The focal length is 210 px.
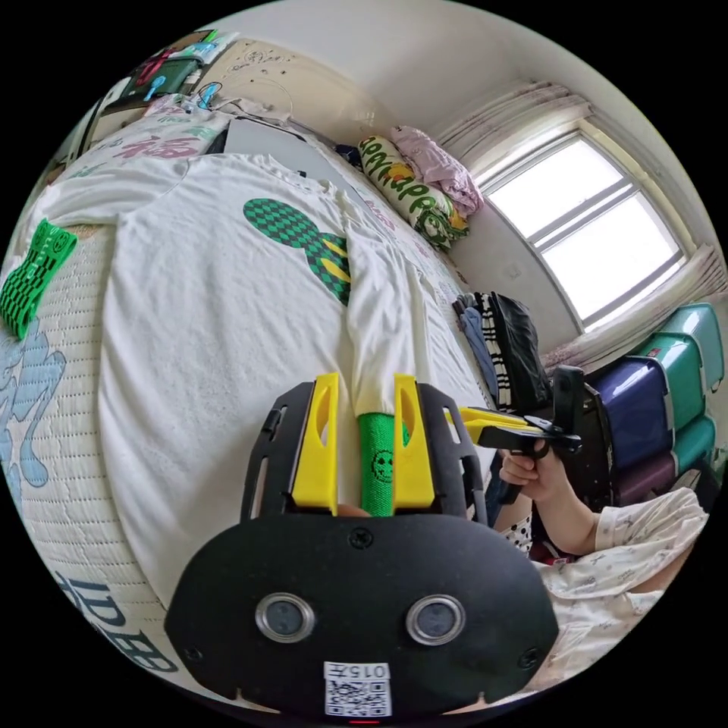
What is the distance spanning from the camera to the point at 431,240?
1.683m

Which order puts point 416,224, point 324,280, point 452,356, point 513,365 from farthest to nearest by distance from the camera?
1. point 416,224
2. point 513,365
3. point 452,356
4. point 324,280

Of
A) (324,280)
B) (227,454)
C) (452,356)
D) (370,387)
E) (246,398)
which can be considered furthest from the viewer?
(452,356)

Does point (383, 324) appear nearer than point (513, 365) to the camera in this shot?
Yes

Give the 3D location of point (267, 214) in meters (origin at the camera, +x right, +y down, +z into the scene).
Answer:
(-0.185, -0.294, 0.312)

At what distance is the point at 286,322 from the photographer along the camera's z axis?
0.252 m

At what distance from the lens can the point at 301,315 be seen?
272 millimetres

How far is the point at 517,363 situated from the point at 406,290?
599 mm

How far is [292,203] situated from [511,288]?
78.87 inches

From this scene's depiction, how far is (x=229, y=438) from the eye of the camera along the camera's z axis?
0.527ft

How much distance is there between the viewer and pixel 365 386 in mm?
267

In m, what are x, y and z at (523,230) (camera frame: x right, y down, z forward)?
(1.719, -1.537, 1.629)

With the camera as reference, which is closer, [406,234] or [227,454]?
[227,454]

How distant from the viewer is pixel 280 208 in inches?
13.70

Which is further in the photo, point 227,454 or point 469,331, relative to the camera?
point 469,331

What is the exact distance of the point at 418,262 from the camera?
0.892 m

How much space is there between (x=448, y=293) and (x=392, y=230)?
434 millimetres

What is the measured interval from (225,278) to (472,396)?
0.608 m

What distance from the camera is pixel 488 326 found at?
0.802m

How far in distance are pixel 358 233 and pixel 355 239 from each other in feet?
0.248

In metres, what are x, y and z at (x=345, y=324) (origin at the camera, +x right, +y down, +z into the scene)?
(-0.032, -0.073, 0.324)

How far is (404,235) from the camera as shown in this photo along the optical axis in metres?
1.029

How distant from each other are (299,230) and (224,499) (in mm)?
443
